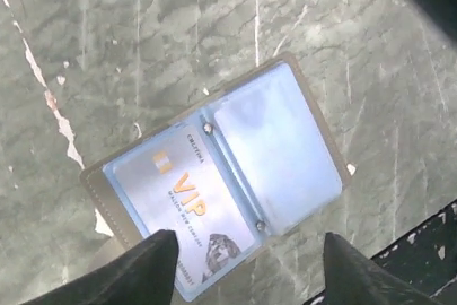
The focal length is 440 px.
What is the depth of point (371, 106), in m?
0.338
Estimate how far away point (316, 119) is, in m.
0.312
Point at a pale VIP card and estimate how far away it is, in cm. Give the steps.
Pixel: (174, 188)
Endpoints: (152, 142), (218, 276)
Span in the image = √((218 − 152)² + (276 − 142)²) = 149 px
Physical span ≈ 9.0 cm
Depth = focal length × physical span ÷ span in the image = 440 × 9.0 ÷ 149 = 26.6 cm
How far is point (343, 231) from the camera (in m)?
0.333
